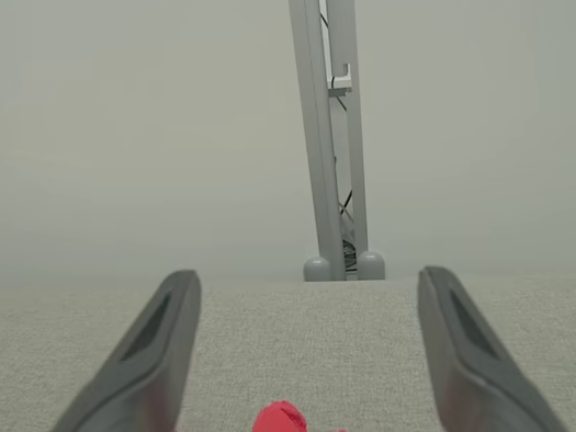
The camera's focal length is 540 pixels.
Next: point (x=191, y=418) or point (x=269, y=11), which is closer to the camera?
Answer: Point (x=191, y=418).
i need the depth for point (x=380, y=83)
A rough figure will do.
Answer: About 0.68 m.
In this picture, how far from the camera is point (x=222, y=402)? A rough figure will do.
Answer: About 0.33 m.
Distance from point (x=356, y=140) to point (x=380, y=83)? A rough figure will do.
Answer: About 0.08 m.
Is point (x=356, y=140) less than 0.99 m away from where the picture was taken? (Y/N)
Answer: Y.
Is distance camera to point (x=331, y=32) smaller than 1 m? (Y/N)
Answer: Y.
